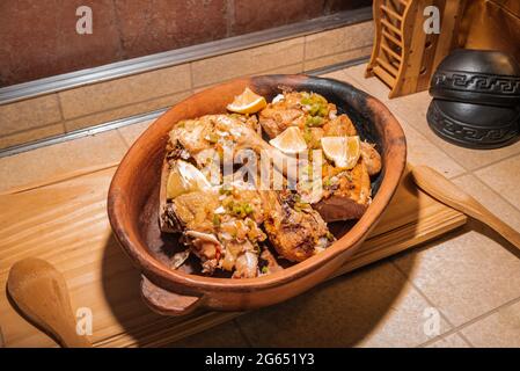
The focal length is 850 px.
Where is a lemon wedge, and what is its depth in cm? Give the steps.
Position in the image: (184, 180)
Edge pixels: (167, 183), (204, 176)
Size in pixels = √((204 − 167)² + (183 − 176)²) = 38 px
Physical size ≈ 4.6 cm
Distance from the camera = focal length × physical size / size in pixels = 850 × 4.6 / 38 = 102.9 cm
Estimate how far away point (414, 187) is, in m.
1.233
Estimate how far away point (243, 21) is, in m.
1.477
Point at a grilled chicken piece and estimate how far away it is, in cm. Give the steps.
Position in the image: (293, 111)
Edge pixels: (260, 121), (334, 104)
Size in pixels = √((334 − 260)² + (121 − 104)²) = 76 px
Physical size ≈ 9.9 cm
Distance from the camera = focal length × physical size / size in pixels = 850 × 9.9 / 76 = 110.7 cm
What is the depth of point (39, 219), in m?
1.165
